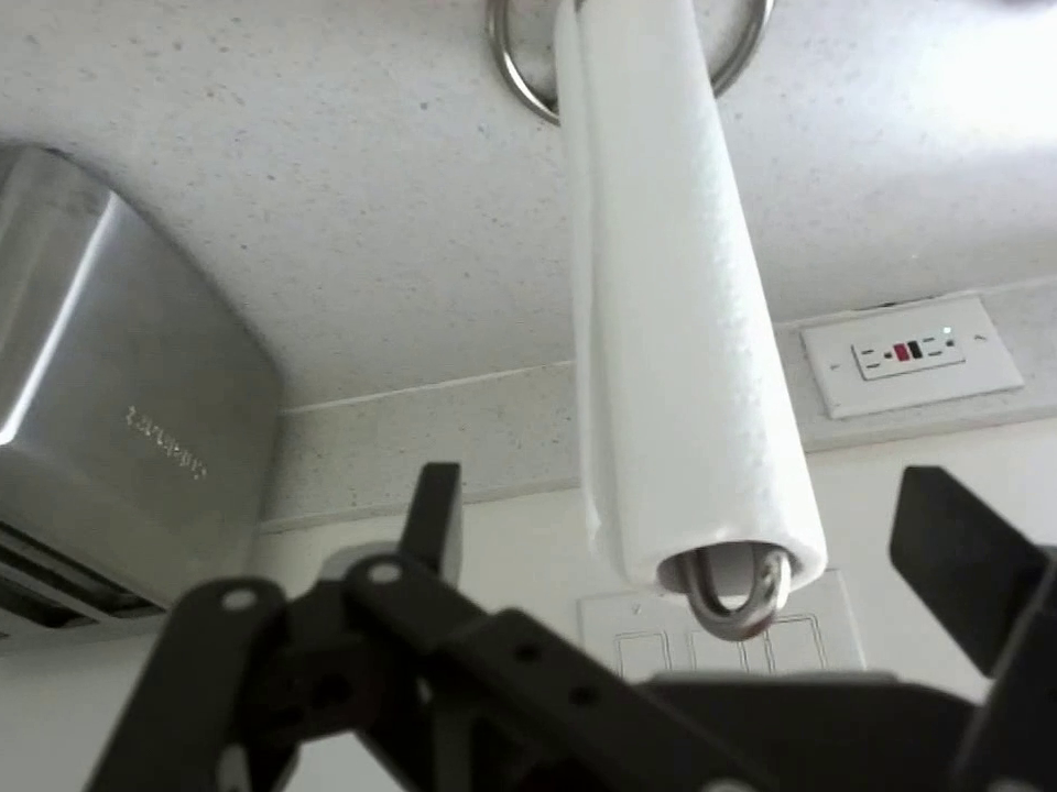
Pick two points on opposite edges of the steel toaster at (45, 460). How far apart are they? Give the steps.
Actual size ≈ 30.3 cm
Opposite edges: (45, 152), (45, 645)
Size in pixels = 645 − 152 = 493 px
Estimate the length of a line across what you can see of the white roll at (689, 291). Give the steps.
Actual size ≈ 6.4 cm
Opposite edges: (575, 319), (758, 275)
Size in pixels = √((758 − 575)² + (319 − 275)²) = 188 px
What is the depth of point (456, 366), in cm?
64.0
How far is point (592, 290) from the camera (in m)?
0.285
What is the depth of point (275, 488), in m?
0.646
